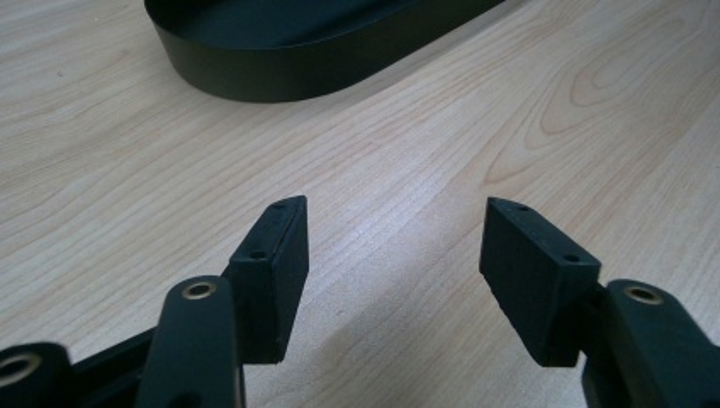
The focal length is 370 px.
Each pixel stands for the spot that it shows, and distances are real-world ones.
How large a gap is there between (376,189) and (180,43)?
0.123 meters

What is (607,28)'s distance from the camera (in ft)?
0.762

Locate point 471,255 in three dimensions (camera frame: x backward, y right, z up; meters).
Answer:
(-0.139, 0.042, -0.019)

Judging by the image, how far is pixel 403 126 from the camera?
0.183 m

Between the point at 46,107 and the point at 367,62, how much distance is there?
0.578 ft

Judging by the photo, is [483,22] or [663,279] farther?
[483,22]

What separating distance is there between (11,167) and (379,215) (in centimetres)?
17.5

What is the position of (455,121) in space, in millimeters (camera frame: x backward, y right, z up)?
(-184, 48, 41)

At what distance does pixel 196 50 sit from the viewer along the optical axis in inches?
7.08

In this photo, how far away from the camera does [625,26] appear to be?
0.232 m

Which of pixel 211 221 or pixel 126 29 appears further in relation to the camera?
pixel 126 29

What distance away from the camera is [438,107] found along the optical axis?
19.0 cm

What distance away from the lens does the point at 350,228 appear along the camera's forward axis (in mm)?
148

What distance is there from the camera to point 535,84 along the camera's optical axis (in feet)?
0.656

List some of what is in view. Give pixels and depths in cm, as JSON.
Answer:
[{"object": "bench", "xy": [128, 170], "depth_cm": 17.0}]

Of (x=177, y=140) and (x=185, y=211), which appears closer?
(x=185, y=211)

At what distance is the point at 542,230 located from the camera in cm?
8.1

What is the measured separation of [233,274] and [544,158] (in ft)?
0.488
